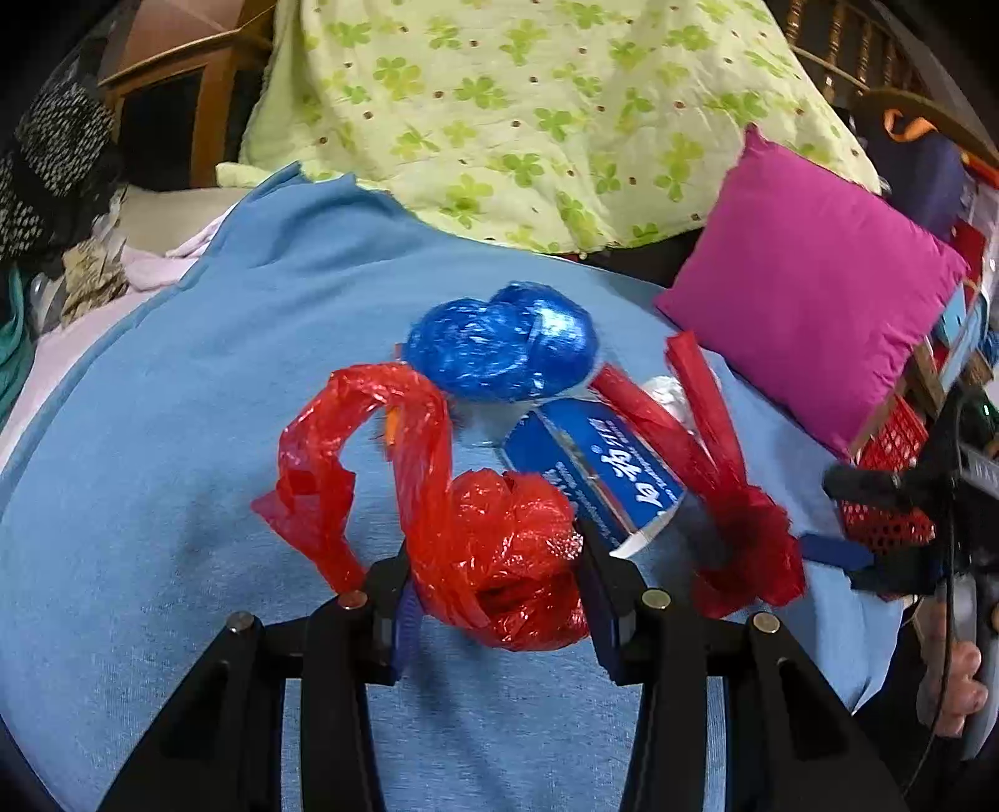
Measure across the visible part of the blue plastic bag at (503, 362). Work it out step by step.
Actual size ≈ 5.5 cm
Opposite edges: (485, 300), (515, 403)
Apparent size = √((515 - 485)² + (403 - 300)²) = 107 px
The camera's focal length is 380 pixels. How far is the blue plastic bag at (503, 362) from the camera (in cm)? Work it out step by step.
Depth = focal length × actual size / apparent size = 380 × 5.5 / 107 = 19.5 cm
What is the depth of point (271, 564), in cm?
14.8
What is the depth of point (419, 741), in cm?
11.0
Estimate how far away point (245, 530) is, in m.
0.155
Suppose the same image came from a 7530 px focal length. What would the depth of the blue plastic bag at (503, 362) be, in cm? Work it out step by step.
Depth = focal length × actual size / apparent size = 7530 × 5.5 / 107 = 387.1 cm
